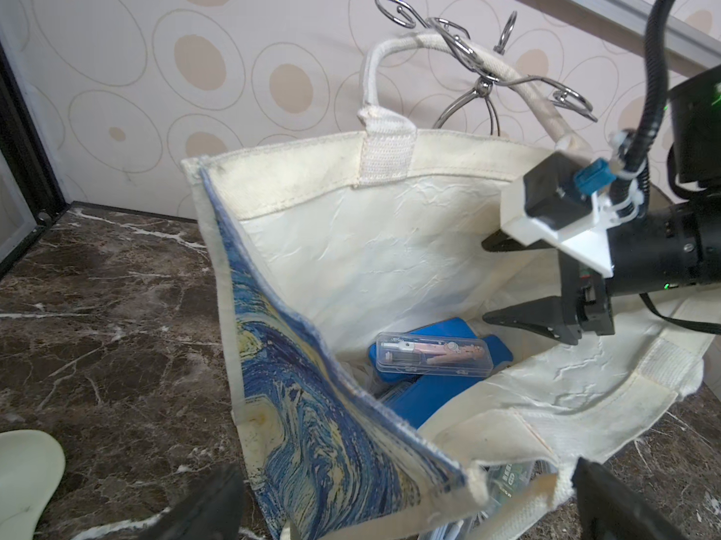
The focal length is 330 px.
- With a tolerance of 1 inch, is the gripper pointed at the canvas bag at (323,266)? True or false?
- False.
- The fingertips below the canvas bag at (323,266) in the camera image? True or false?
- True.
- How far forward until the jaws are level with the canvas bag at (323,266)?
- It's 15.2 centimetres.
